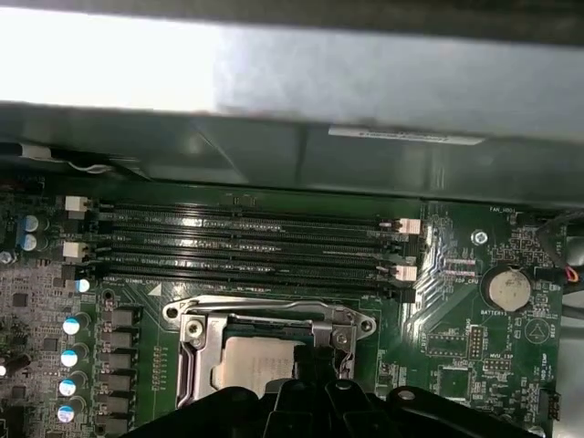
Seen from the camera, the cpu @ (250, 366) lies at a depth of 16.7 cm.
The distance between the camera and the point at (176, 239) comes out to 17.3 cm.
The point at (35, 189) sits 17.4 cm from the camera.
Straight-line distance, the point at (35, 189) to the thin metal lever @ (264, 303): 12.4 cm.
From the viewpoint of this photo, the point at (504, 268) is 16.9 cm away.
